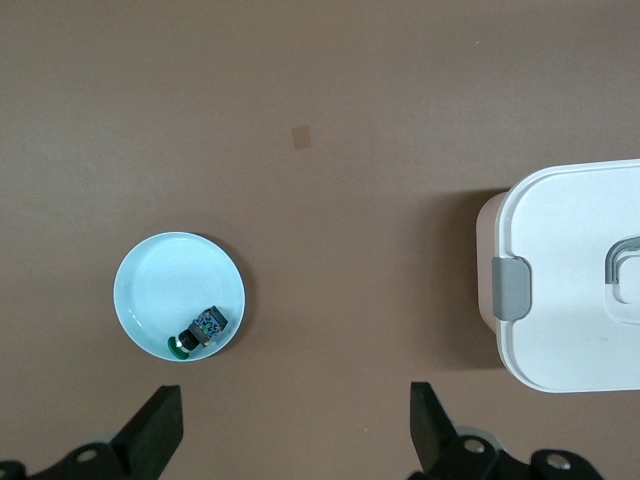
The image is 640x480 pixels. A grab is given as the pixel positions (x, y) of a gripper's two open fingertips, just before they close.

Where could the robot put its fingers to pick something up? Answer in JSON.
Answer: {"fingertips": [[192, 310], [221, 354]]}

